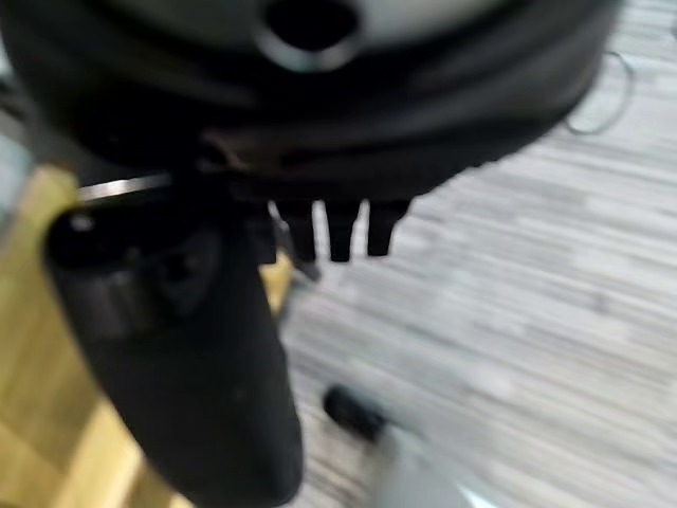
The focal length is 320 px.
Comparing the surface at (26, 361) and the surface at (336, 361), the smaller distance from the camera belongs to the surface at (26, 361).
The surface at (42, 472) is at a depth of 0.342 m.
Going straight from the surface at (257, 265) to the surface at (504, 425) covers 0.564 m.
